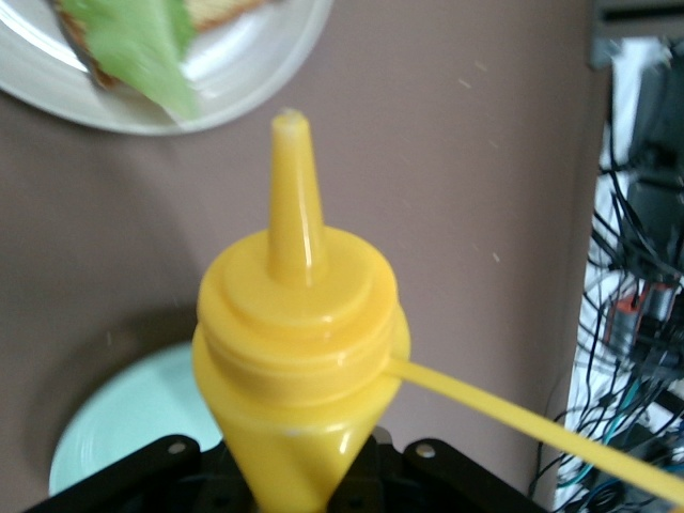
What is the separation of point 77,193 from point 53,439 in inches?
6.81

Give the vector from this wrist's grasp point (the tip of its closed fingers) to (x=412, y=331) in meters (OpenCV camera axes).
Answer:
(0.078, 0.013, 0.248)

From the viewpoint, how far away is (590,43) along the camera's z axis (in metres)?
0.369

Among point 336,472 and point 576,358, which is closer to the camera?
point 336,472

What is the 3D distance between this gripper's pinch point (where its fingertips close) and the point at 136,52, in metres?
0.165

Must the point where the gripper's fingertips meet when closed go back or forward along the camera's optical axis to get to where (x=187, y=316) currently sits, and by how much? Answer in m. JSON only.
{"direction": "forward", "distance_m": 0.127}

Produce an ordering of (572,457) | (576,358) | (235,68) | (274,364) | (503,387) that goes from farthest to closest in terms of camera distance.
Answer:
(572,457) → (576,358) → (503,387) → (235,68) → (274,364)

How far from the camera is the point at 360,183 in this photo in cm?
31.7

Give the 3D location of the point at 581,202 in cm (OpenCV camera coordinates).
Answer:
(26.4, -6.2, 45.7)

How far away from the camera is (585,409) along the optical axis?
0.668 metres

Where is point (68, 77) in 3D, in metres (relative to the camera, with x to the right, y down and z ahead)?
(-0.134, -0.088, 0.199)

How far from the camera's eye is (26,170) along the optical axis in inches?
8.58

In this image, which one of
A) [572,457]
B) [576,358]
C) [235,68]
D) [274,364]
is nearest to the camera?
[274,364]

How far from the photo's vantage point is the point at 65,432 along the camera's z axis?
26.4 cm

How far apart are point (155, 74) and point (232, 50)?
73 mm

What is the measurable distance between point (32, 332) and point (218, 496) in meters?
0.229

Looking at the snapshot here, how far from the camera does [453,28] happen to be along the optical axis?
11.87 inches

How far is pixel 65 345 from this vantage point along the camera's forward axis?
26.0 cm

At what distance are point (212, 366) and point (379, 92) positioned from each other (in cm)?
25.5

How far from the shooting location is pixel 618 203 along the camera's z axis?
49.0cm

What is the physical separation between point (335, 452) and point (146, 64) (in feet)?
0.557

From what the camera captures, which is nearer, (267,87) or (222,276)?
(222,276)

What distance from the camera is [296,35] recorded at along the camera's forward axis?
233 mm

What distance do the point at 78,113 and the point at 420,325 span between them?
32.7 cm

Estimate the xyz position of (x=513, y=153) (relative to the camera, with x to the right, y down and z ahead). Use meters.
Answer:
(0.156, -0.097, 0.379)

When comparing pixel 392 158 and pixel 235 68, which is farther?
pixel 392 158

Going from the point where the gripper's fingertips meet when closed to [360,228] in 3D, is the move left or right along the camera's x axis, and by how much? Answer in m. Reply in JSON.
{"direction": "right", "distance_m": 0.024}
